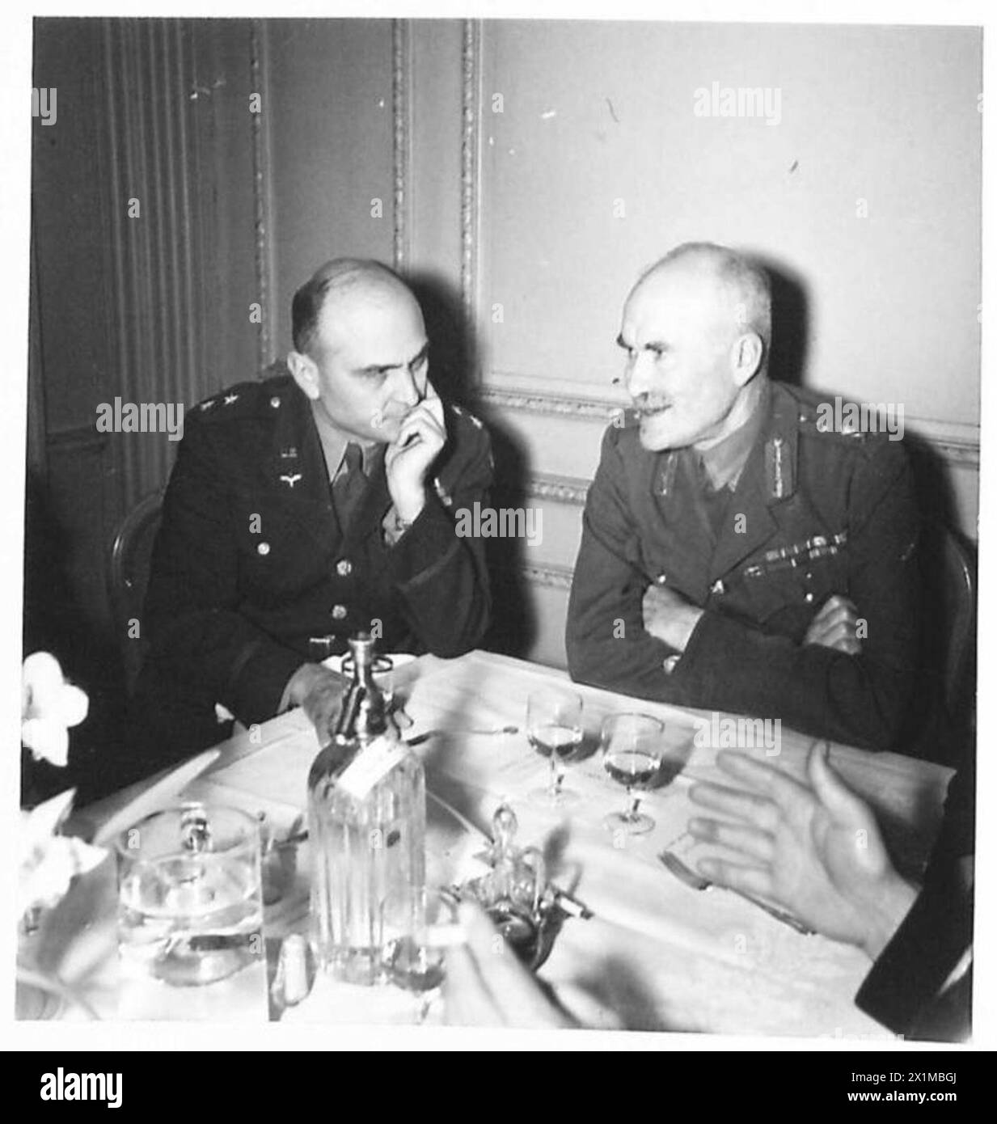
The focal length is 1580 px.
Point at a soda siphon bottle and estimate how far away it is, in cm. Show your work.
Pixel: (365, 836)
Edge pixels: (362, 982), (365, 634)
Size in pixels = √((365 - 362)² + (982 - 634)²) = 348 px
Actual size ≈ 31.1 cm
Distance from the camera = focal length × actual size / size in pixels = 1580 × 31.1 / 348 = 141.2 cm
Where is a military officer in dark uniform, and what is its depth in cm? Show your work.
Pixel: (313, 523)
Edge pixels: (161, 762), (417, 303)
Size in pixels = √((417 - 161)² + (762 - 303)²) = 526 px
Actual size ≈ 68.5 cm
Distance from the camera = focal length × actual size / size in pixels = 1580 × 68.5 / 526 = 205.8 cm
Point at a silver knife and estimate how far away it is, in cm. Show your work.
Pixel: (154, 797)
Edge pixels: (94, 842), (219, 750)
Size in pixels = √((219 - 94)² + (842 - 750)²) = 155 px
Actual size ≈ 15.6 cm
Distance from the camera = focal length × actual size / size in pixels = 1580 × 15.6 / 155 = 159.0 cm
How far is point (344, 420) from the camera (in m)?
2.06
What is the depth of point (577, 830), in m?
1.57
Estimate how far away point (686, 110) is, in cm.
191.6
